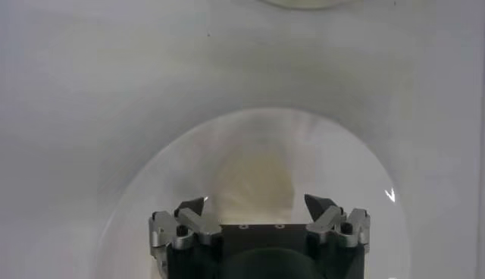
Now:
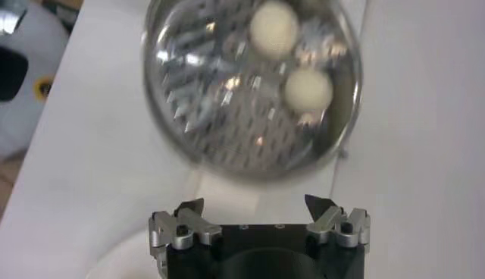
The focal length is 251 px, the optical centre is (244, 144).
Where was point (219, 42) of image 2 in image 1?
out of view
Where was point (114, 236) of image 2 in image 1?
[141, 156]
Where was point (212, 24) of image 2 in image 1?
out of view
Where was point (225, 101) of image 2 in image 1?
out of view
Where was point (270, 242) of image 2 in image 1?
on the gripper
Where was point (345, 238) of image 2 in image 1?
on the gripper
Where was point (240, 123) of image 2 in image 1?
out of view
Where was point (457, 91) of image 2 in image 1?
out of view
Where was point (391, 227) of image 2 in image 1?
out of view
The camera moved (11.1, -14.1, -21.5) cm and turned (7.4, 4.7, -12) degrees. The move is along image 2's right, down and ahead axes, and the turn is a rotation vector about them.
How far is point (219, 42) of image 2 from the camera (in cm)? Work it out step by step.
Same point in image 1: out of view, so can't triangulate
Depth by eye ≈ 36.2 cm
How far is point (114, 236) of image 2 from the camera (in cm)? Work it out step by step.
Same point in image 1: (141, 156)
Lens distortion: small
Without the rotation = (141, 156) rotated by (-7.4, -4.7, 12) degrees = (111, 165)
Parallax in y = 165 − 236 = -71 px
Pixels from centre = 165 − 144 = 21 px
Depth = (focal length × move down − pixels from centre × move ahead) ÷ parallax = (251 × (-14.1) − 21 × (-21.5)) ÷ (-71) = (-3539.1 − (-451.5)) ÷ (-71) = -3087.6 ÷ (-71) = 43.5 cm
